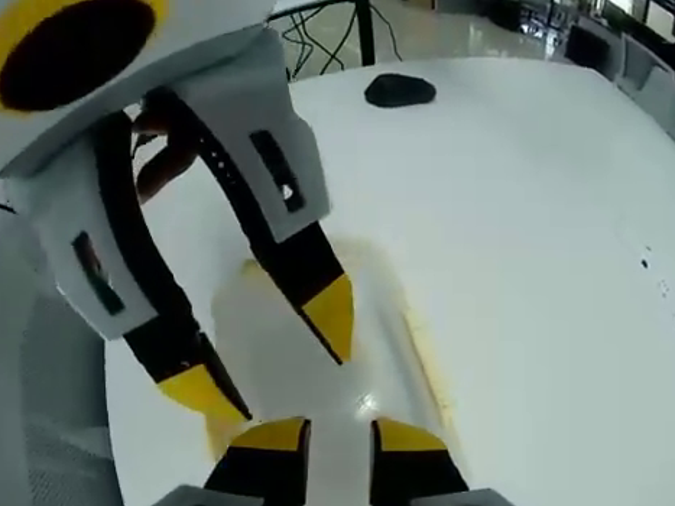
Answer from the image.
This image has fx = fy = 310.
The depth at the yellow latch strips at (430, 365) is 20.1 cm.
The depth at the point at (175, 447) is 18.0 cm.
The depth at the point at (492, 172) is 29.9 cm.
